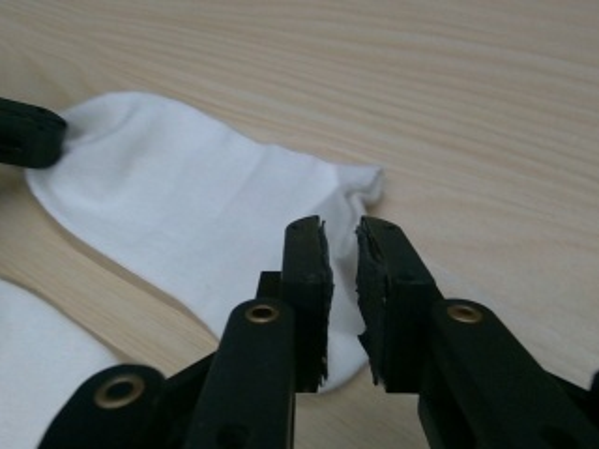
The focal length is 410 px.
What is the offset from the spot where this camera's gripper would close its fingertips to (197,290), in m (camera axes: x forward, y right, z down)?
(0.046, -0.050, 0.019)

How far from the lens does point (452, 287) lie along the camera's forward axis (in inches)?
5.73

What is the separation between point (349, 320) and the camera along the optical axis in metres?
0.13

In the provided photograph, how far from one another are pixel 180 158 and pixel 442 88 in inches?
5.16

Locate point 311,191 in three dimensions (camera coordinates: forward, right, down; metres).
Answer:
(0.168, 0.005, -0.014)

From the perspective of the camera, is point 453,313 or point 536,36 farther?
point 536,36

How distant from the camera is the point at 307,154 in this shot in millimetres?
181

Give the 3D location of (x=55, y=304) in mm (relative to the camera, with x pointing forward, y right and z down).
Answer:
(163, -98, 32)

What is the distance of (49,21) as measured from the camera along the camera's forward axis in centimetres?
27.6

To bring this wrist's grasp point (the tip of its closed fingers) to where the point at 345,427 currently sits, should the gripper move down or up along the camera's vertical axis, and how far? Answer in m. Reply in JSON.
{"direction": "down", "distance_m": 0.057}

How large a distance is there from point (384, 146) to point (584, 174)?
8.1 cm

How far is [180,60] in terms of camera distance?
234 mm

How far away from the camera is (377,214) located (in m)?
0.17

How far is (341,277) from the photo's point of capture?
5.66 inches

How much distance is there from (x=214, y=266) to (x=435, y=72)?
0.14 meters

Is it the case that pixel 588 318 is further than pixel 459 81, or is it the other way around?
pixel 459 81

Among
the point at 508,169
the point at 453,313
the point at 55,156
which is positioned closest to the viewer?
the point at 453,313

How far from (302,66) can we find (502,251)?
13.8cm

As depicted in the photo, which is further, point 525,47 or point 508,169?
point 525,47

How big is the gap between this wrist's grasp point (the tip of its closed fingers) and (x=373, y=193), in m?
0.06

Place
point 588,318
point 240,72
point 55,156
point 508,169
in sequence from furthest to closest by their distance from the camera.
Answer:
point 240,72 > point 55,156 > point 508,169 > point 588,318

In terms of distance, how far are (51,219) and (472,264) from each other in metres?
0.18

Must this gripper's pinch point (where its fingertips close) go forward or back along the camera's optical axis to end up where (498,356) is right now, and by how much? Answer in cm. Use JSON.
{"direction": "back", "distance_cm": 5.5}

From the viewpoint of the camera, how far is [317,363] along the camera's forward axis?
7.3cm

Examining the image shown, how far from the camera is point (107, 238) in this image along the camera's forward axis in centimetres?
17.6

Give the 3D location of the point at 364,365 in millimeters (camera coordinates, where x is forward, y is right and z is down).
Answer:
(129, 21, 45)
